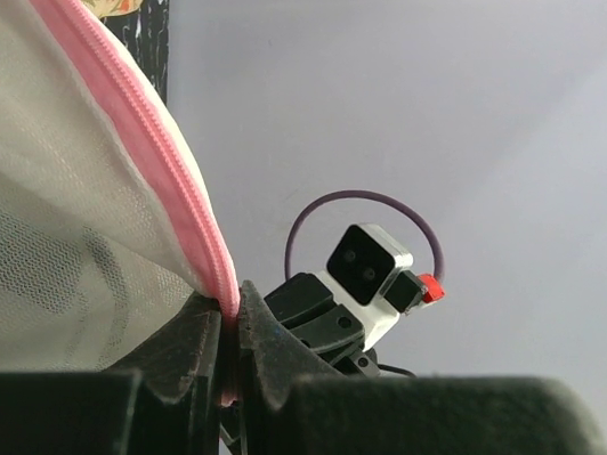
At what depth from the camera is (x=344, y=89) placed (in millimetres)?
779

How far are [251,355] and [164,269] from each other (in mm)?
61

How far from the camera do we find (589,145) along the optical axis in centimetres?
73.3

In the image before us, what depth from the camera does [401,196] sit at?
774 millimetres

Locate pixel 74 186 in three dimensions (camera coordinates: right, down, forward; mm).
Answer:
(-60, -11, 123)

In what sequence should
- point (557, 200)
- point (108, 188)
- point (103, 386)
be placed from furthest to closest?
point (557, 200) > point (108, 188) > point (103, 386)

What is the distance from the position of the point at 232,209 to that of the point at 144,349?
72.9 cm

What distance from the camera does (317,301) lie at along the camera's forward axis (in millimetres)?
296

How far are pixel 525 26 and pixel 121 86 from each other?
2.514 ft

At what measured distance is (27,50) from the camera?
0.406ft

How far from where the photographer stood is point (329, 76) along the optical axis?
0.78 m

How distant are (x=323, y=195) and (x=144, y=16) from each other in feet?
1.22

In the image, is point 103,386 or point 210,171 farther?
point 210,171

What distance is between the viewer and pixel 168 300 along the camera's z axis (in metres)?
0.14

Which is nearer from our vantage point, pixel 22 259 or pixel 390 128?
pixel 22 259

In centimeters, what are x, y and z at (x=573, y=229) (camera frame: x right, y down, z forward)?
(37.5, 0.3, 74.5)

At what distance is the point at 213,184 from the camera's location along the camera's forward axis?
2.659ft

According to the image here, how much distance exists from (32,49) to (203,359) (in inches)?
3.85

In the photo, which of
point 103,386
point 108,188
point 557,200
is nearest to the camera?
point 103,386

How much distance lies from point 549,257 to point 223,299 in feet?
2.42

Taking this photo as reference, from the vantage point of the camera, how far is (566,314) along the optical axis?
757mm

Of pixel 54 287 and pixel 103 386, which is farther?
pixel 54 287

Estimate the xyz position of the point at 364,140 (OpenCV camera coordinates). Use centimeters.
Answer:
(9.1, -13.3, 77.8)
